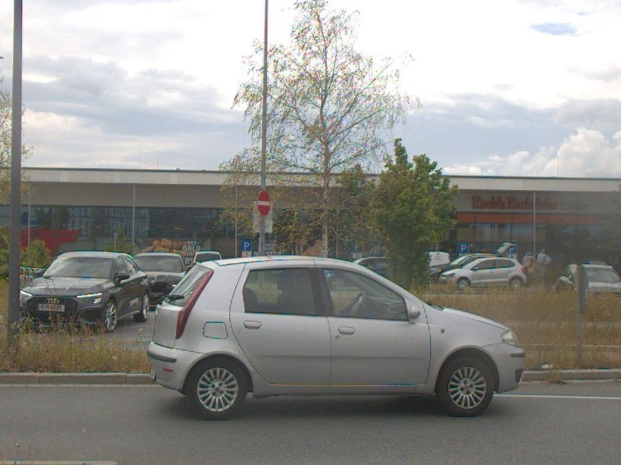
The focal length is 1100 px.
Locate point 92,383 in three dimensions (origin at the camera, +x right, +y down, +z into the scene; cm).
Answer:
(-246, 164, 1235)

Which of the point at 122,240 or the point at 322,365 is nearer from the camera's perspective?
the point at 322,365

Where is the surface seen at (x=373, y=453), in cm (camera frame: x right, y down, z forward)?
(51, 171, 901)

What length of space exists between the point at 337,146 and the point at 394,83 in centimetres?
209

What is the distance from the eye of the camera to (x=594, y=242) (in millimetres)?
76788

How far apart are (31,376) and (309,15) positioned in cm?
1789

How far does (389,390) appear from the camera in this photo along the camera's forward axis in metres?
10.7

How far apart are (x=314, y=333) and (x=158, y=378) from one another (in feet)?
4.96

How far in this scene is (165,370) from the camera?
1012 cm

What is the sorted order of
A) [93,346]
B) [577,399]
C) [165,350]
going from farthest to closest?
1. [93,346]
2. [577,399]
3. [165,350]

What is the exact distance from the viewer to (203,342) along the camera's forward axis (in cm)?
1018

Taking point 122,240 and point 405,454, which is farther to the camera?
point 122,240

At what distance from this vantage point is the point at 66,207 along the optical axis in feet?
234

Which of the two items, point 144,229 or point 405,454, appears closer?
point 405,454

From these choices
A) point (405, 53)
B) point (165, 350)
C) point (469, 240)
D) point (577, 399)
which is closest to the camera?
point (165, 350)

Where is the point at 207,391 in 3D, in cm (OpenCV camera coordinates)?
(-95, 139, 1013)

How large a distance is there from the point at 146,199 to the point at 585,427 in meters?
63.2

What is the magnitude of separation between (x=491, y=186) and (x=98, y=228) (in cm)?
2553

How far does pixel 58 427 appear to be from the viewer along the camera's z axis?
31.6 ft

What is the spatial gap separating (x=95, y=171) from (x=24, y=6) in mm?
54145

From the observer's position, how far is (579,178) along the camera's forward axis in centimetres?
7189

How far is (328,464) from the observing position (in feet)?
27.9

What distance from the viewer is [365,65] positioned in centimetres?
2811
